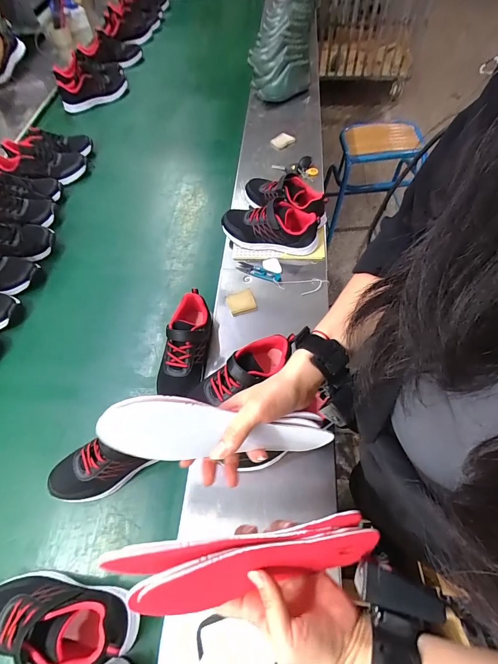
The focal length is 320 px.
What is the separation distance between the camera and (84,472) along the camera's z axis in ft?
1.68

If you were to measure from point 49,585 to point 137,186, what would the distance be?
0.95 metres

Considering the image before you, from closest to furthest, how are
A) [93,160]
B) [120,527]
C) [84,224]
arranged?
[120,527]
[84,224]
[93,160]

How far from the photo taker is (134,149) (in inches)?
40.95

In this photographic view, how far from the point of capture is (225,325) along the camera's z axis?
2.162 ft

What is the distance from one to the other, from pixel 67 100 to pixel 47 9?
80.0cm

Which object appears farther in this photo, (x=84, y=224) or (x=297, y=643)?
(x=84, y=224)

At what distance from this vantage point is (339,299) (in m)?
0.35

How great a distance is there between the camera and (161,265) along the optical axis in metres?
0.80

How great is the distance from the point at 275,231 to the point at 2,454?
2.249 feet

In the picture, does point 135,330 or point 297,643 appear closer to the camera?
point 297,643

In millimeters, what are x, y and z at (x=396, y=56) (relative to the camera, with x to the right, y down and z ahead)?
(902, -1681, 1937)

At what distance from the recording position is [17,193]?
2.870 ft

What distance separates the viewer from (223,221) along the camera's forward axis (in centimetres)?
74.4

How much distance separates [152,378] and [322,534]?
45.0cm

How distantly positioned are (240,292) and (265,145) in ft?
1.71

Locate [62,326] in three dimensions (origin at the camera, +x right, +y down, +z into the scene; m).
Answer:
(-0.420, -0.012, 0.714)

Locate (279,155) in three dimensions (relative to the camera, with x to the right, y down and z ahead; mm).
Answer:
(89, -516, 929)

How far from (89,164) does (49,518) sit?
985 millimetres

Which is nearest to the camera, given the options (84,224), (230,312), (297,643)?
(297,643)

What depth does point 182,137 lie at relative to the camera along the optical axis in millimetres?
1056

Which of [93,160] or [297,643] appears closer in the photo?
[297,643]

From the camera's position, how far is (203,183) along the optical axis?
907mm
